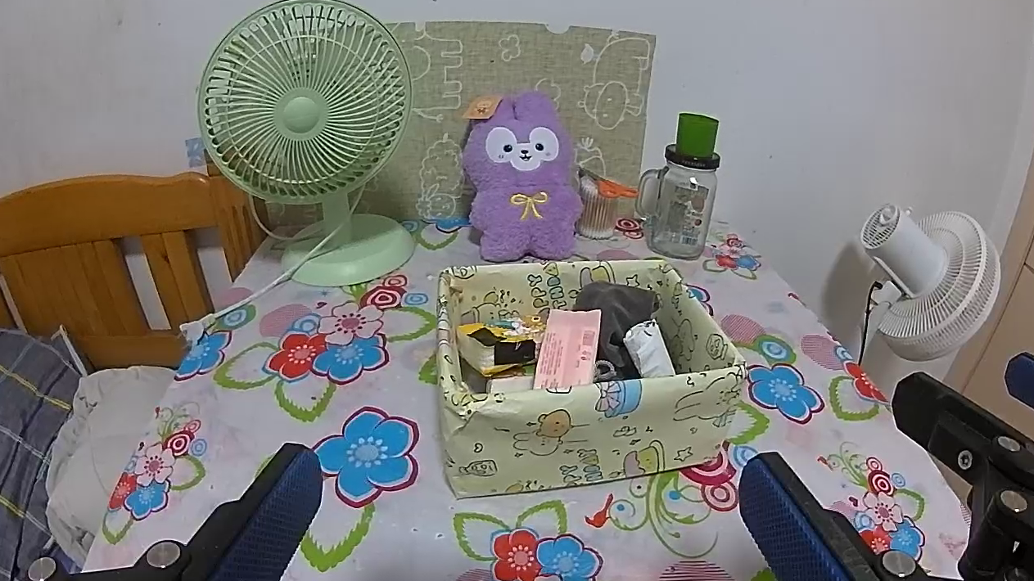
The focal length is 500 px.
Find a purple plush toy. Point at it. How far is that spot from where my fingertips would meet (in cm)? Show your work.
Where the fingertips would meet: pixel (526, 435), depth ~ 13.1 cm
Purple plush toy: pixel (520, 179), depth ~ 59.3 cm
Ahead = object depth - fingertip depth = 59.3 - 13.1 = 46.2 cm
Right of the fingertips ~ -0.8 cm
Down from the fingertips ~ -18.5 cm
Total distance = sqrt(ahead**2 + right**2 + down**2) = sqrt(46.2**2 + (-0.8)**2 + (-18.5)**2) = 49.8 cm
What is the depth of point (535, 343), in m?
0.372
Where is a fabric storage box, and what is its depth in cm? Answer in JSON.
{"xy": [588, 429], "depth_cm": 29.4}
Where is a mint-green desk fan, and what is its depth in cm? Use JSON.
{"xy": [309, 126], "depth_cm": 41.8}
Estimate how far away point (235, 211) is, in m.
0.629
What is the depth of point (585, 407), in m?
0.285
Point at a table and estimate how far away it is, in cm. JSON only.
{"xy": [391, 560], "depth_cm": 28.4}
